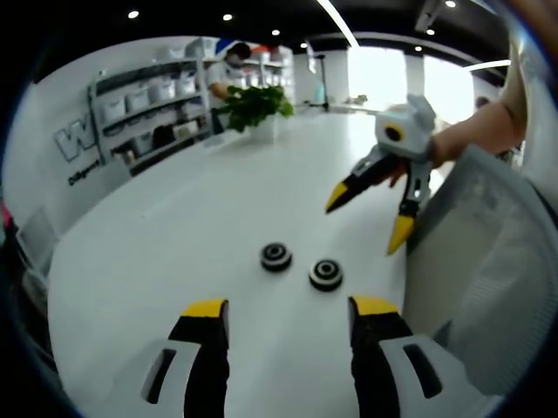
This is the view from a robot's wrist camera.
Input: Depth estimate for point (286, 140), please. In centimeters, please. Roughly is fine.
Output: 81 centimetres
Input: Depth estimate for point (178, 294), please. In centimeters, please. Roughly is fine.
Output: 22 centimetres
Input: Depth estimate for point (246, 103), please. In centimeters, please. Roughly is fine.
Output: 69 centimetres
